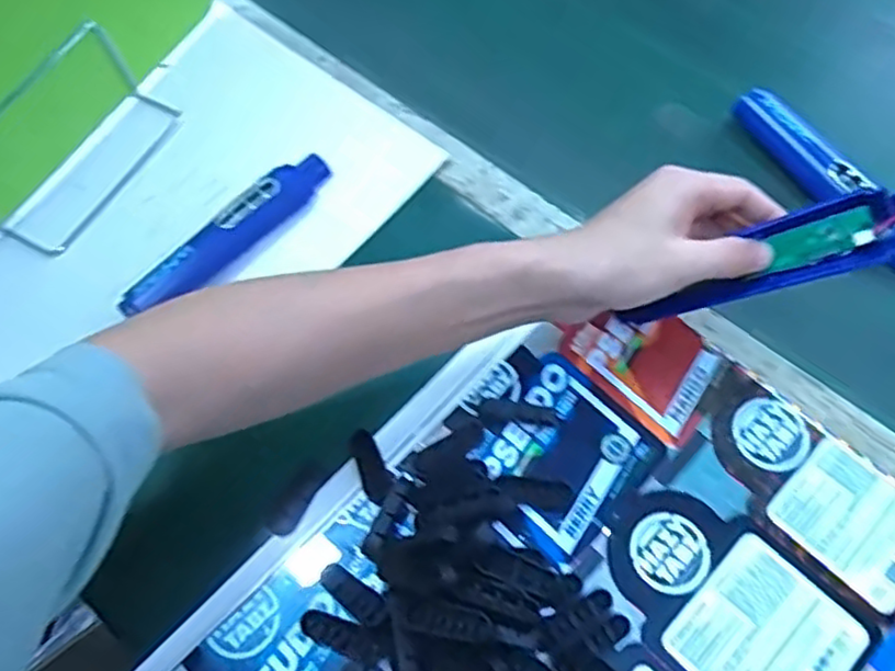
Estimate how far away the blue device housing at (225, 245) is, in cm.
51.4
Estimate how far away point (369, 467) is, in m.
0.440
